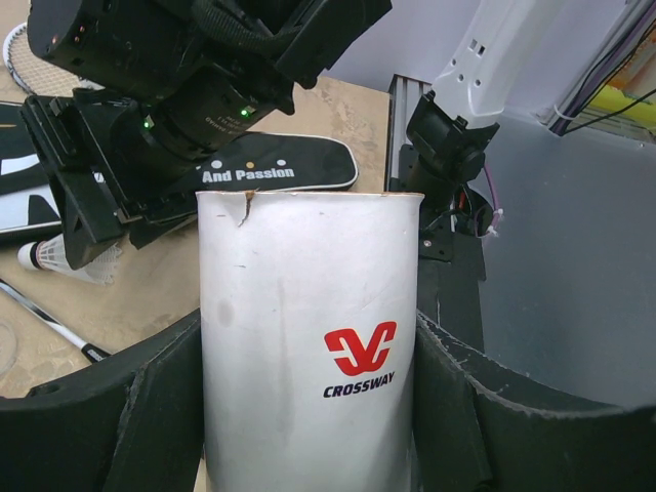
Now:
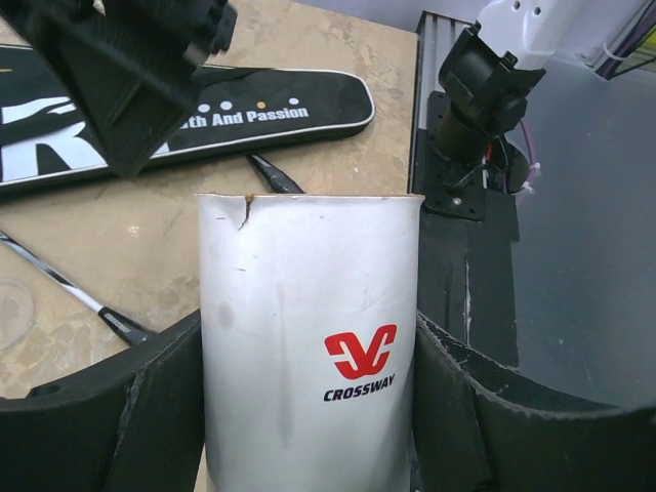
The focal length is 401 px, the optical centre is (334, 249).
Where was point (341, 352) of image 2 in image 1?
moved
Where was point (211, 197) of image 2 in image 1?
moved
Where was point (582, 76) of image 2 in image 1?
[537, 132]
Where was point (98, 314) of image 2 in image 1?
[82, 350]
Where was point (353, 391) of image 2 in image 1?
moved
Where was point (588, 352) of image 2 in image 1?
[554, 384]
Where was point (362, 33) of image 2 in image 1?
[339, 92]
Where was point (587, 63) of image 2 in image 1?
[542, 121]
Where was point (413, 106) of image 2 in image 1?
[386, 157]
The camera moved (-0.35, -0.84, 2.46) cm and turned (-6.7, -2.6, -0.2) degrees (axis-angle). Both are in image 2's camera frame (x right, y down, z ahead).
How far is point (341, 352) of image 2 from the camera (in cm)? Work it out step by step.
Match in image 1: it moved, so can't triangulate
Depth ≈ 9.1 cm
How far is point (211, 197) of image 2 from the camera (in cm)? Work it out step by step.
Match in image 1: it moved, so can't triangulate
Depth ≈ 9.2 cm
